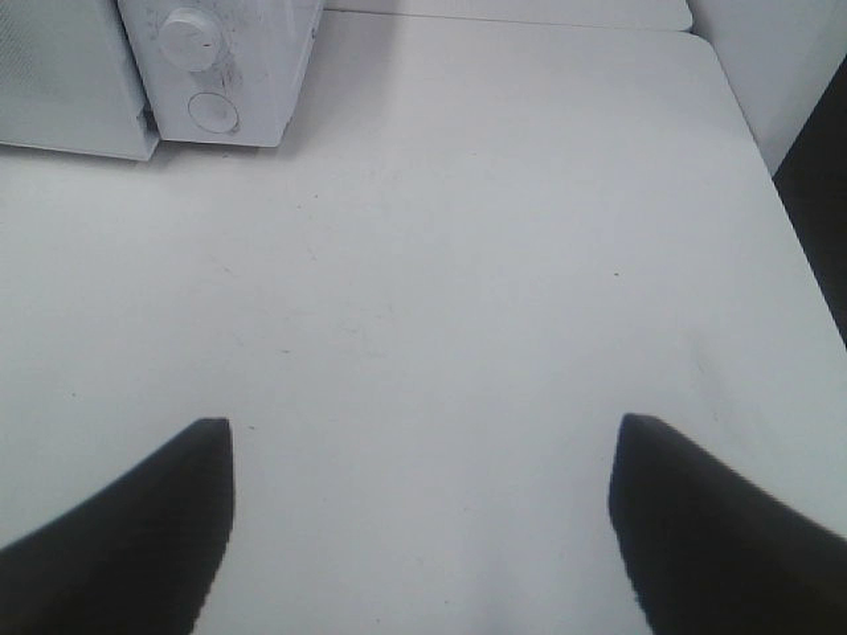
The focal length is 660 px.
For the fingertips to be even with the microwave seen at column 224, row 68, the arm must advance 39 cm.
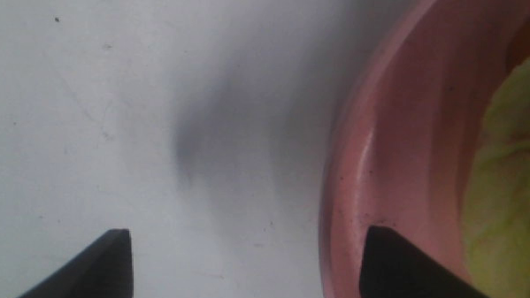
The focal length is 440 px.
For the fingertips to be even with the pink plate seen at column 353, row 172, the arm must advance 4 cm.
